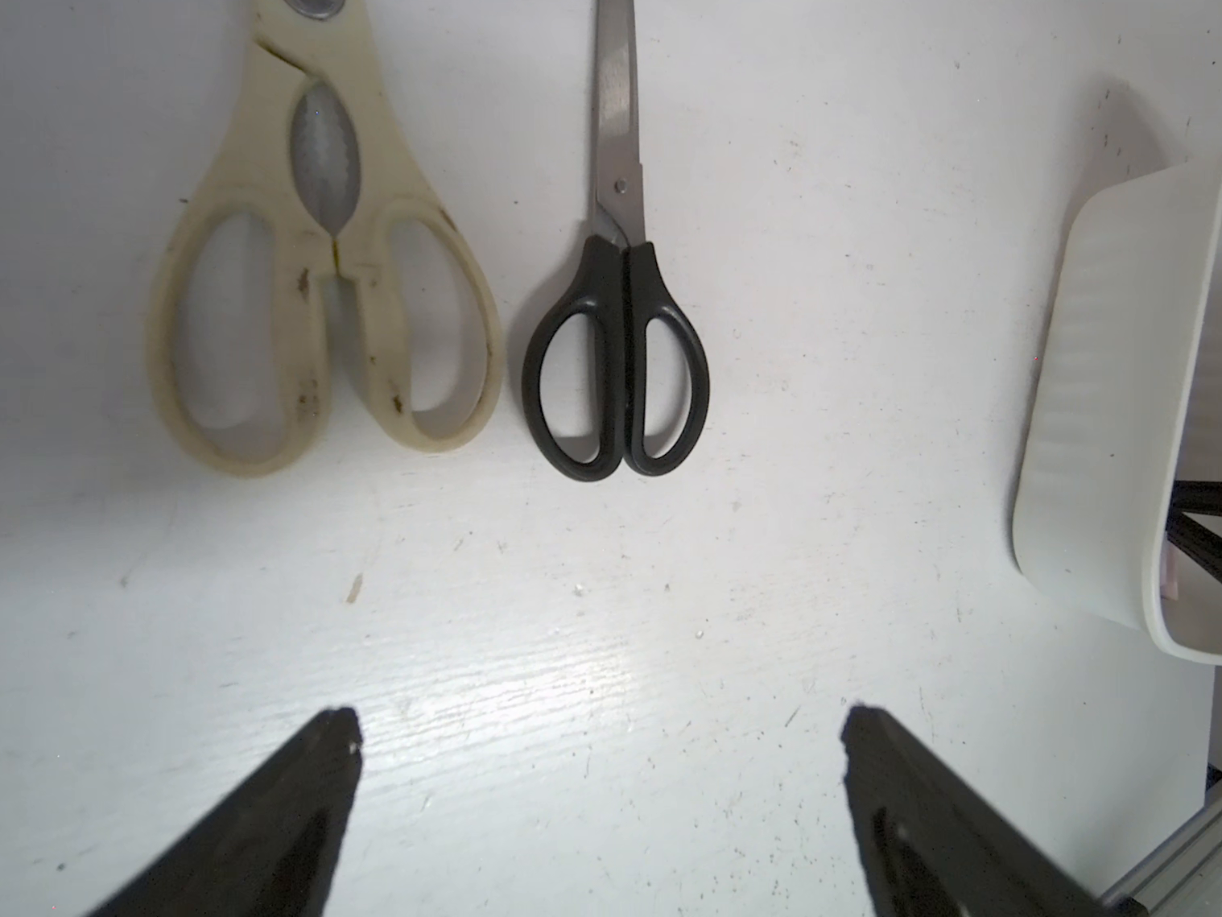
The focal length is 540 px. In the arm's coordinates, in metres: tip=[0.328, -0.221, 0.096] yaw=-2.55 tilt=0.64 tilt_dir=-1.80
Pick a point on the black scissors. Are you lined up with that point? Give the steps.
Black scissors: at (617, 353)
Spot straight below the gripper: (476, 585)
Offset right in the picture ≈ 0.043 m
Offset up in the picture ≈ 0.068 m
Picture right, in the arm's axes = (cos(yaw), sin(yaw)) = (cos(-2.55), sin(-2.55)) = (-0.830, -0.558)
Picture up, in the arm's axes = (-sin(yaw), cos(yaw)) = (0.558, -0.830)
Move = offset right × picture right + offset up × picture up = 0.043 × (-0.830, -0.558) + 0.068 × (0.558, -0.830) = (0.002, -0.080) m
Target = tip + move = (0.328, -0.221) + (0.002, -0.080) = (0.330, -0.301) m
Length of the move = √(0.002² + (-0.080)²) = 0.080 m
Lined up (within 0.02 m)? 0.080 ≥ 0.02, so no
